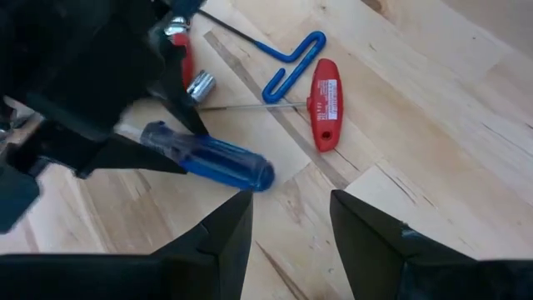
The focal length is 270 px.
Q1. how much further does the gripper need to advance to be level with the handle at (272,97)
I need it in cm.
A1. About 13.0 centimetres, forward only.

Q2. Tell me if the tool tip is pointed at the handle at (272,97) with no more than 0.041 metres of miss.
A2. yep

